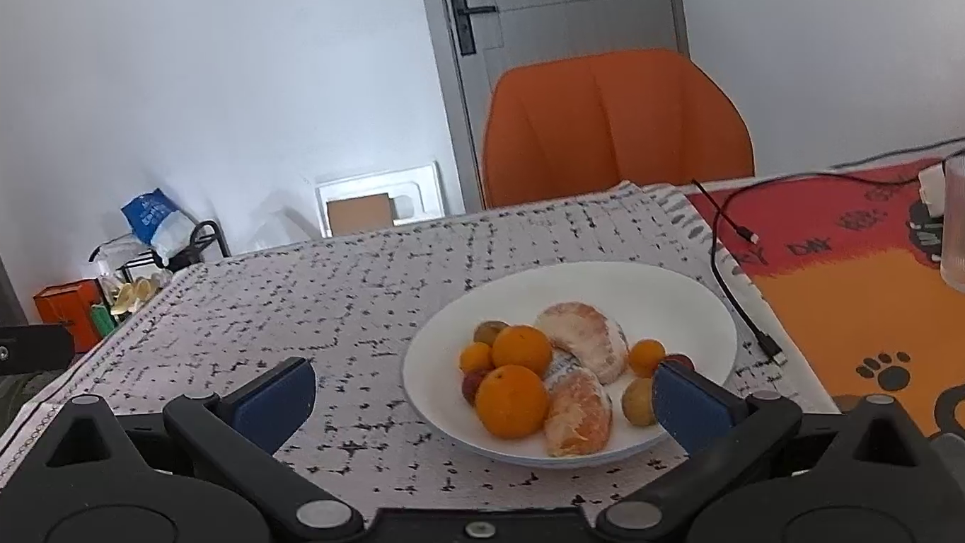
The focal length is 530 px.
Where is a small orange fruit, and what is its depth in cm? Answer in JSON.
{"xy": [510, 403], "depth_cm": 27.4}
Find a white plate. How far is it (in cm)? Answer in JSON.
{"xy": [660, 304], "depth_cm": 35.0}
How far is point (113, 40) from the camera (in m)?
1.68
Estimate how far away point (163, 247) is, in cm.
176.6
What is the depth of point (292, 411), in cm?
11.5
